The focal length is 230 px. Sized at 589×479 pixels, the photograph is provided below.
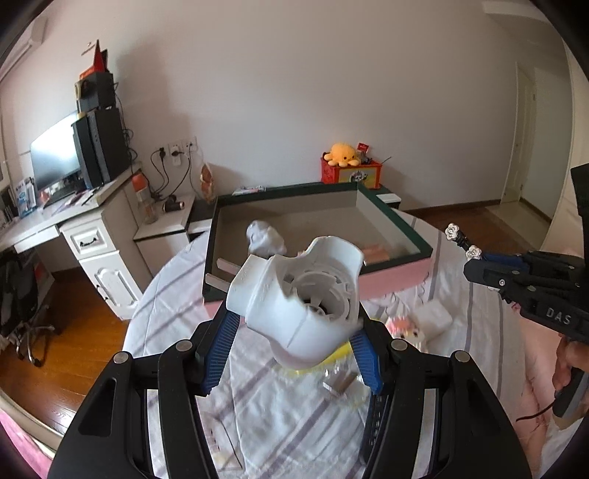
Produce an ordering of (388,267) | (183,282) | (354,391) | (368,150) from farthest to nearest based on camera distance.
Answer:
(368,150) > (183,282) > (388,267) > (354,391)

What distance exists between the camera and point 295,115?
3.749 feet

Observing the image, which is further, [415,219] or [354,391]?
[415,219]

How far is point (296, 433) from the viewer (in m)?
0.14

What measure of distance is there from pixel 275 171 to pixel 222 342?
1.31 metres

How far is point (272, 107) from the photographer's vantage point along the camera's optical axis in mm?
1092

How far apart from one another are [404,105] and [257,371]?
1687mm

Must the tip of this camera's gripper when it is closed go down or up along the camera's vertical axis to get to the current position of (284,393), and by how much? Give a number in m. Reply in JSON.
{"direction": "down", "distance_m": 0.104}

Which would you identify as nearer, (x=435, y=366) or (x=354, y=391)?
(x=435, y=366)

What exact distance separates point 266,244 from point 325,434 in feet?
0.76

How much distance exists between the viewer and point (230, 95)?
3.290 feet

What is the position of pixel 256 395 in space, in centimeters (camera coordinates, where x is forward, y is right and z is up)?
(17.4, -3.0, -14.1)

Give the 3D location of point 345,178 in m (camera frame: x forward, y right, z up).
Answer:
(1.209, 0.319, 0.356)

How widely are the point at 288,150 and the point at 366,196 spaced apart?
0.98m

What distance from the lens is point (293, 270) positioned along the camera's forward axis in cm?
9.6

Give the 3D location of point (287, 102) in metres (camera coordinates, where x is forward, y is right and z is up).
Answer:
(1.092, -0.008, 0.775)

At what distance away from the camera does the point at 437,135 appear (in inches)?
54.05

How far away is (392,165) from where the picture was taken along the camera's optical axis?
4.778 feet

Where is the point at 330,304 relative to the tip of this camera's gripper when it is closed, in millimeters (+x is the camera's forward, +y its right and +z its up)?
(-38, 18, 8)

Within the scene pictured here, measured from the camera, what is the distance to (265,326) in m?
0.09

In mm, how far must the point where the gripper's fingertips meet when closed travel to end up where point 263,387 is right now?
115

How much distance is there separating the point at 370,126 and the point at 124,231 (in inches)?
59.93

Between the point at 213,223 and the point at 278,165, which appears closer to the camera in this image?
the point at 213,223

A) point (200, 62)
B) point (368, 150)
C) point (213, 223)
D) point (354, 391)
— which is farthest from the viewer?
point (368, 150)

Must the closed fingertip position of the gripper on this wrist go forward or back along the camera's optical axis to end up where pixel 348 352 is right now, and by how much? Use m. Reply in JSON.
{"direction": "forward", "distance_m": 0.067}

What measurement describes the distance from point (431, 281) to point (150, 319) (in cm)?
38.4

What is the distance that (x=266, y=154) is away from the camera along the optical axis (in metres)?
1.24
